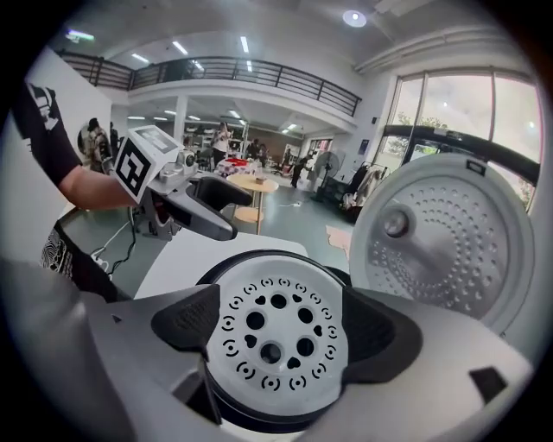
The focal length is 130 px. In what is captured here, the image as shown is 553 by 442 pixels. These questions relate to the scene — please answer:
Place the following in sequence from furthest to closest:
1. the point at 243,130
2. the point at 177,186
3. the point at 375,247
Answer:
the point at 243,130 > the point at 375,247 > the point at 177,186

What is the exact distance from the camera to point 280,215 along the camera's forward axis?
2.633 metres

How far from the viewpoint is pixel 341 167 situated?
13.731ft

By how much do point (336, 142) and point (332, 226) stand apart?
394.8 cm

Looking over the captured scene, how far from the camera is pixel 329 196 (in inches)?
172.69

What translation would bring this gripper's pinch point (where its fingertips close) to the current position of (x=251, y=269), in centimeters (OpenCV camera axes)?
(-3.9, 1.9, 9.5)

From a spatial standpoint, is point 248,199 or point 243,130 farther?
point 243,130

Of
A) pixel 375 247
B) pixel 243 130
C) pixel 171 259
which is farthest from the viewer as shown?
pixel 243 130

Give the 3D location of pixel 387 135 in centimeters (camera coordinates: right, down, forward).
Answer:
(299.9, -247.3, 261.2)

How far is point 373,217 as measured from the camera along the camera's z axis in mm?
207

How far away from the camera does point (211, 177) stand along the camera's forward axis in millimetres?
196

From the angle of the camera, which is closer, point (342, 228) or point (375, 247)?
point (375, 247)

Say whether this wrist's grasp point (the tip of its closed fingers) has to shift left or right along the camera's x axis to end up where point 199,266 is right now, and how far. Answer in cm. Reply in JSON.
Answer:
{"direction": "left", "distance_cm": 27.1}

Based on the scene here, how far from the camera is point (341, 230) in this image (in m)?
2.640

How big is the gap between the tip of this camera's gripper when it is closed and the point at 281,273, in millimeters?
121

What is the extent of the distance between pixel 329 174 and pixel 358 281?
453.1 cm

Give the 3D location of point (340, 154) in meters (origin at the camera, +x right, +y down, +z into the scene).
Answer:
(2.178, -2.552, 4.160)

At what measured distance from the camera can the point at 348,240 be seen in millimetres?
2341

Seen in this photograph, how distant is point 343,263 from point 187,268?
1.902 m

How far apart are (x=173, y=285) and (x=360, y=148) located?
4.811m

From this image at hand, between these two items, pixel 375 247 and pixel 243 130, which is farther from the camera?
pixel 243 130

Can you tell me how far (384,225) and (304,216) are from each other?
270.6cm

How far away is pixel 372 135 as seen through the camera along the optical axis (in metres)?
2.826

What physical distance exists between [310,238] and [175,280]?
1.998 metres

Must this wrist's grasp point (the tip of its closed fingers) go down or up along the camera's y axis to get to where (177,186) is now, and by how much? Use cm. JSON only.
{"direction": "up", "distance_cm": 10.1}

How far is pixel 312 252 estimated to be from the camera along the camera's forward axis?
6.056ft

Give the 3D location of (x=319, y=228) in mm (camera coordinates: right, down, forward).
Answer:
(782, 71, 2522)
